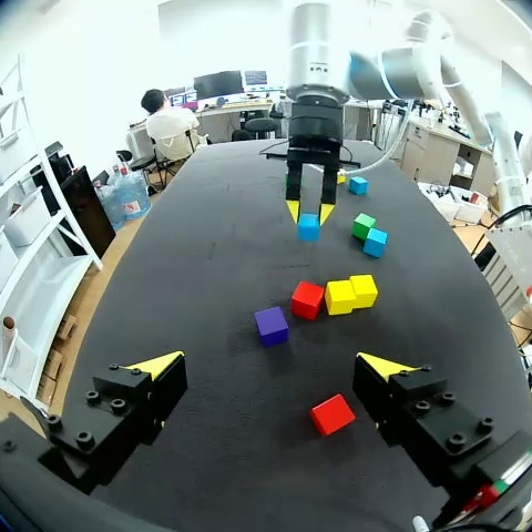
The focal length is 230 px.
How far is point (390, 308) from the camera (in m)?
0.279
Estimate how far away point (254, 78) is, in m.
2.129
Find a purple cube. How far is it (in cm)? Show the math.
Location: (272, 321)
Opposite edges: (258, 330), (286, 322)
Size in pixels = sqrt((286 - 258)^2 + (330 - 322)^2) = 29 px
Physical size ≈ 3.1 cm
Distance = focal length * physical size / size in pixels = 230 * 3.1 / 29 = 24.6 cm
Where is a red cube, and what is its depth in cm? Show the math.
Location: (308, 294)
Opposite edges: (301, 316), (311, 284)
Size in pixels = sqrt((311 - 301)^2 + (316 - 284)^2) = 34 px
Physical size ≈ 4.1 cm
Distance = focal length * physical size / size in pixels = 230 * 4.1 / 34 = 27.7 cm
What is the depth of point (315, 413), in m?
0.178
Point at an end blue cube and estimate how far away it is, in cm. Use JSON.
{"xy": [358, 183], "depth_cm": 45.8}
